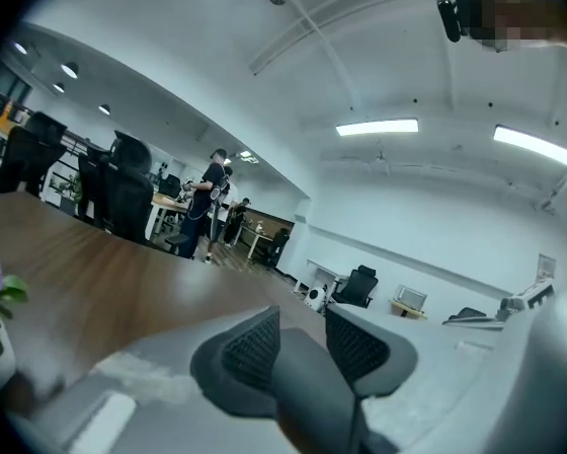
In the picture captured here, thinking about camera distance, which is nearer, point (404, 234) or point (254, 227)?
point (404, 234)

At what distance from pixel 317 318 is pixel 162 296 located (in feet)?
1.661

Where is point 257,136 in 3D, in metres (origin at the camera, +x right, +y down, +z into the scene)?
(-0.470, -1.583, 2.441)

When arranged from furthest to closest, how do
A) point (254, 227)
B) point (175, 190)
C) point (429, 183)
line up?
point (254, 227) > point (175, 190) > point (429, 183)

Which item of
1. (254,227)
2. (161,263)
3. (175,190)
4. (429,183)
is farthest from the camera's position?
(254,227)

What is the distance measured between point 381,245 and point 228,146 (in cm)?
500.6

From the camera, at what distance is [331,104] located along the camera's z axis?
2.134m

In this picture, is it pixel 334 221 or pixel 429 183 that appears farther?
pixel 334 221

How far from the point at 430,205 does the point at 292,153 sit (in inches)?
109.41

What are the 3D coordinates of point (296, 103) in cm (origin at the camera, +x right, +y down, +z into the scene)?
(20.3, -237.2, 246.6)

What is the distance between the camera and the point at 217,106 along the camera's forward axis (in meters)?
1.899

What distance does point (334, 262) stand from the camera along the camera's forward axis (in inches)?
117.74

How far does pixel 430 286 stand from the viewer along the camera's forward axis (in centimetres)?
165.3

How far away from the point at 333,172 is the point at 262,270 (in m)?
2.908

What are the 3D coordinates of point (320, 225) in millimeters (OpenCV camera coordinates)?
(839, -34, 3399)

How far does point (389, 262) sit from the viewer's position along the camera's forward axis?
7.384 ft

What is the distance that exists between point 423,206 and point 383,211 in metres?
0.732

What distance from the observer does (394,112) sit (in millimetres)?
1634

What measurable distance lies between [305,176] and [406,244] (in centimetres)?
246.2

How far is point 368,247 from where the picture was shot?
2605 mm

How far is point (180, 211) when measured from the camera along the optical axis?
1.882 metres

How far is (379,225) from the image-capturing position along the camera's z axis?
98.05 inches

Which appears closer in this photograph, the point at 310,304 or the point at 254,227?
the point at 310,304
